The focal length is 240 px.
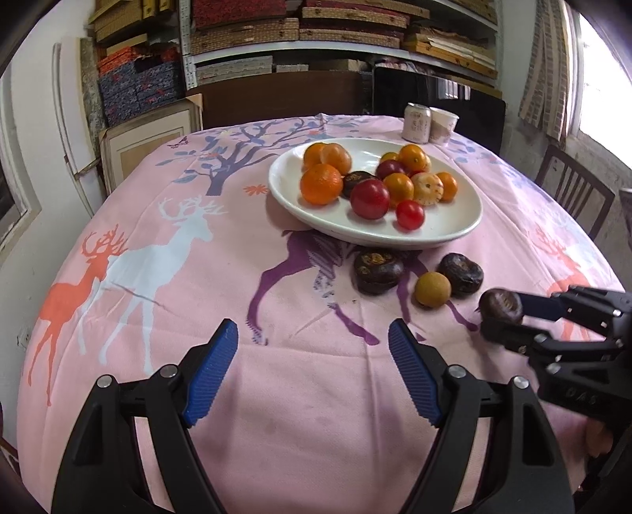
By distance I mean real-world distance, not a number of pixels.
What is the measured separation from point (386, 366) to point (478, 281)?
0.340ft

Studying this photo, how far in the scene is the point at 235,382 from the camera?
0.436ft

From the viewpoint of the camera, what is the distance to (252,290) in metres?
0.187

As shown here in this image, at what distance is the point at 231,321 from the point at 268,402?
0.057 meters

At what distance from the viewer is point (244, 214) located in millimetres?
258

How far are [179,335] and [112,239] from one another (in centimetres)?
19.3

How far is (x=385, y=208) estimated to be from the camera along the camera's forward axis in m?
0.222

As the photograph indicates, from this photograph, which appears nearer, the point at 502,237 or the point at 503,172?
the point at 502,237

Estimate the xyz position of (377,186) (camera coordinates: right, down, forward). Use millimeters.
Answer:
(62, -70, 219)

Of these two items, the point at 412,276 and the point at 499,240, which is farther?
the point at 499,240

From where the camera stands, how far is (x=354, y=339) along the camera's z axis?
0.513 ft

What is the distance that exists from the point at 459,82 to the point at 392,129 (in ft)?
3.400

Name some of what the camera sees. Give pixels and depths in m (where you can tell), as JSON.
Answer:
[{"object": "white plate", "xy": [454, 233]}, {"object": "small tan round fruit", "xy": [433, 290], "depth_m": 0.162}]

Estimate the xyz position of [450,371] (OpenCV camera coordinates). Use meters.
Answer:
(0.049, 0.040, 0.070)

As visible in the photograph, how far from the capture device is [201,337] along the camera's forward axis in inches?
6.06

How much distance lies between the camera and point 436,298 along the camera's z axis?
0.162m

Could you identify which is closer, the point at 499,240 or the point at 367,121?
the point at 499,240

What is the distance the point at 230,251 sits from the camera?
21.7cm
